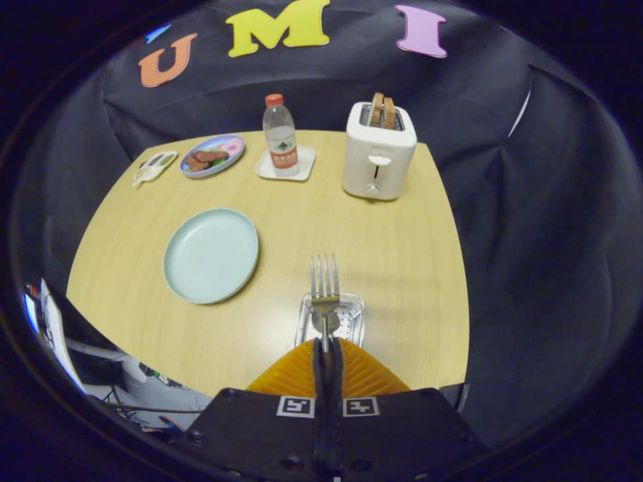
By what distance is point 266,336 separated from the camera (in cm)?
30.5

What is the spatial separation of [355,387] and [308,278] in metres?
0.287

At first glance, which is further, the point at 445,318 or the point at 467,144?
the point at 467,144

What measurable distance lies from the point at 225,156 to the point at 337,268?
0.479 metres

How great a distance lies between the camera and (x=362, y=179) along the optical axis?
15.55 inches

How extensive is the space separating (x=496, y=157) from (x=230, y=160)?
2.978 ft

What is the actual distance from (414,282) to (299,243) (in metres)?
0.222

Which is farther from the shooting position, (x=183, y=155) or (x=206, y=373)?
(x=183, y=155)

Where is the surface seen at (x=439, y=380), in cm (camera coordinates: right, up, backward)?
(18.9, -26.3, -23.8)

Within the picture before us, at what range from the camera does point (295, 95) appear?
55.8 centimetres

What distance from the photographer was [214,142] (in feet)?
1.890

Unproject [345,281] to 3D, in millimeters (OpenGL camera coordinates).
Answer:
(39, -78, -354)

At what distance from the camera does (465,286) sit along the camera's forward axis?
1.089 ft

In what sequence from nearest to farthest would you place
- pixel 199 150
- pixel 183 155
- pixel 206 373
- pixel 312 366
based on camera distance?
pixel 312 366, pixel 206 373, pixel 199 150, pixel 183 155

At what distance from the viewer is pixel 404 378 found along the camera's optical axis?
0.820ft

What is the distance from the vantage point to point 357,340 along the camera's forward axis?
0.287 m

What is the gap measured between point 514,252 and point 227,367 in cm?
86.4

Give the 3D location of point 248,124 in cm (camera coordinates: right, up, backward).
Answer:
(-28.1, 50.8, -67.0)

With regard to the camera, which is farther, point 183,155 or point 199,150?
point 183,155

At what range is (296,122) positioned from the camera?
0.663 m

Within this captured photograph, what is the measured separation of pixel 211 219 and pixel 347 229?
284mm

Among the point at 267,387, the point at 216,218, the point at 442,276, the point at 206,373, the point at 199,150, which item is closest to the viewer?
the point at 267,387

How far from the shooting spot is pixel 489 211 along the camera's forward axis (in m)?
0.642
